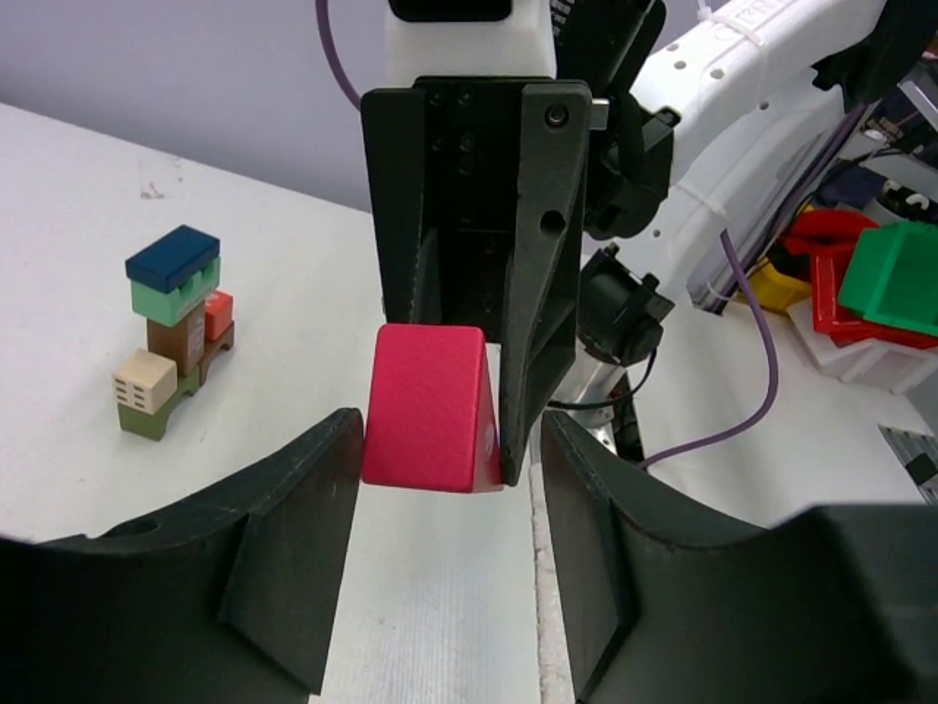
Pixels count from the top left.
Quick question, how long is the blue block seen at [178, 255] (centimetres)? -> 6.0 centimetres
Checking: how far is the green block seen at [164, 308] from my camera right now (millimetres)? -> 379 millimetres
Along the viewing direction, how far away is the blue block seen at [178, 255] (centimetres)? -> 37.9 centimetres
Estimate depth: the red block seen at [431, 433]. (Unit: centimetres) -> 15.3 centimetres
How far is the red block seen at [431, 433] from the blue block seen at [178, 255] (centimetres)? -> 30.7 centimetres
